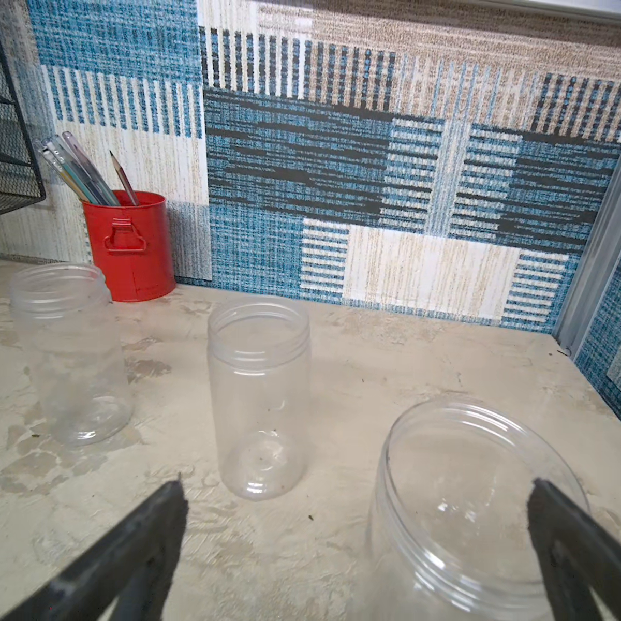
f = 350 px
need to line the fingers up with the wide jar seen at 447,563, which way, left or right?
right

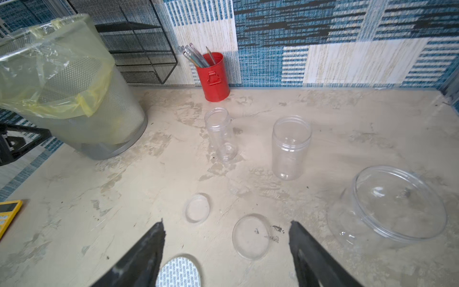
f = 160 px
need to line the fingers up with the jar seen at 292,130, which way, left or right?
right

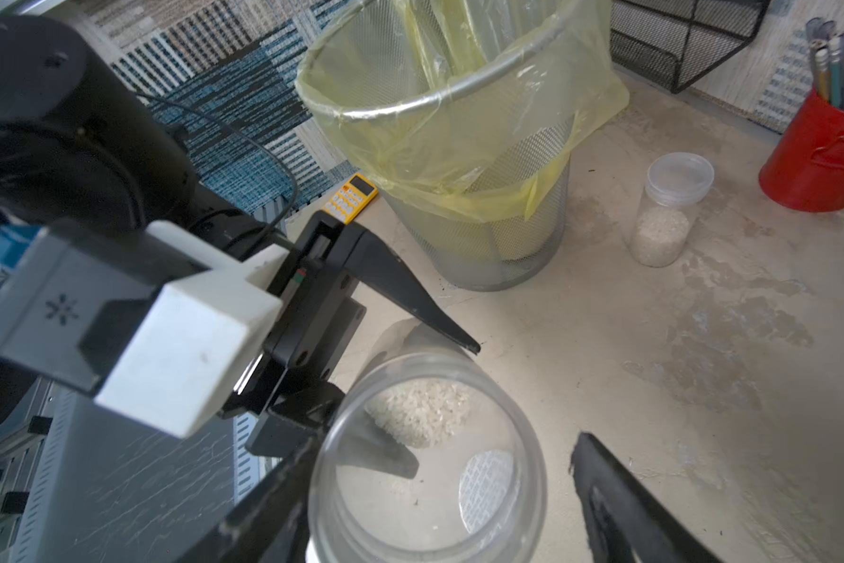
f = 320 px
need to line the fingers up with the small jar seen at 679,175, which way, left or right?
right

